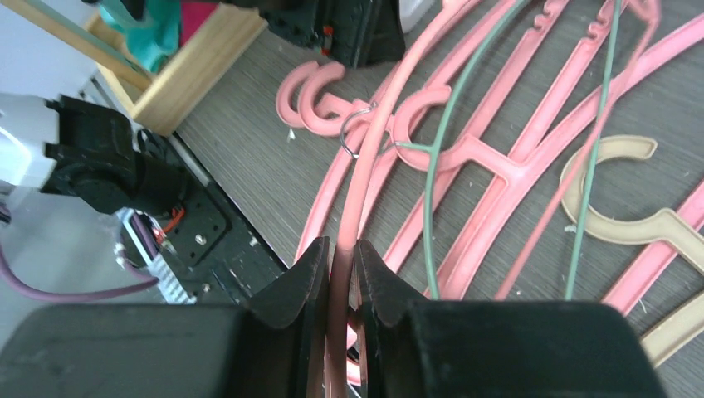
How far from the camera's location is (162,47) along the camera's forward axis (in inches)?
19.00

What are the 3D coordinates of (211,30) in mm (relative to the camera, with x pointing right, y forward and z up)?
(-159, 415, 202)

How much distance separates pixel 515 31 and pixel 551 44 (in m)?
0.035

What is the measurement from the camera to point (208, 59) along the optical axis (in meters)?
0.435

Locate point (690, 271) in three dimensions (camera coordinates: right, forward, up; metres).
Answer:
(0.228, 0.236, -0.045)

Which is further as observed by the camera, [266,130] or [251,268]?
[266,130]

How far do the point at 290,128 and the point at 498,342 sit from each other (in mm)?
383

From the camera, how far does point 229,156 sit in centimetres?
42.0

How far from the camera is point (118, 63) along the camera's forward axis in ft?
1.512

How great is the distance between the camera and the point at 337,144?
367mm

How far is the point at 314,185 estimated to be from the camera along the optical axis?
0.365 m

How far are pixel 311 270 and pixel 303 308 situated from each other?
0.027 metres

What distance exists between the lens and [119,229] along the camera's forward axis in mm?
460

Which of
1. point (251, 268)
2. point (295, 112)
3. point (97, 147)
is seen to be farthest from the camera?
point (295, 112)

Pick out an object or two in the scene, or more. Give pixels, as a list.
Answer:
- hanger (370,158)

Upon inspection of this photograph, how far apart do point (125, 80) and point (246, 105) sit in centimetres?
18.4

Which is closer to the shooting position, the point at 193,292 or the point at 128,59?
the point at 193,292

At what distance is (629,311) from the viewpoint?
243mm
